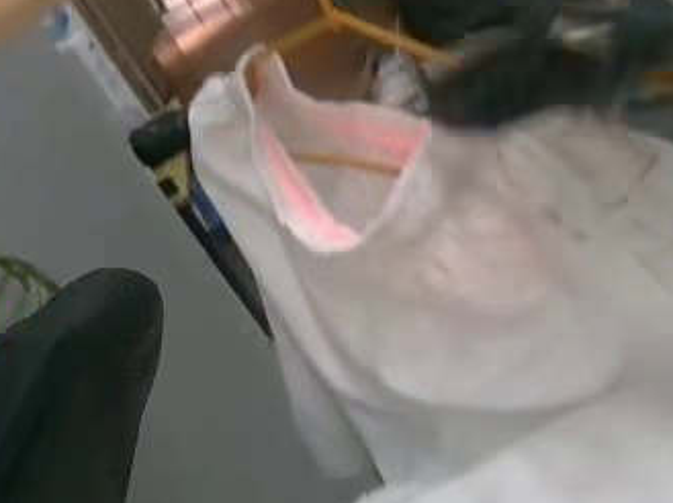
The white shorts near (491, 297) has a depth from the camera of 0.391 metres.
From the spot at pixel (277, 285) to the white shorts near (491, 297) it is 0.108 metres.
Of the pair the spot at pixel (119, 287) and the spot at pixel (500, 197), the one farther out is the spot at pixel (500, 197).
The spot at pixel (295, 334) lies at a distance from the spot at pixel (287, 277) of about 0.031 metres.
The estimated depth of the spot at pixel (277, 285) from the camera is 0.413 metres.
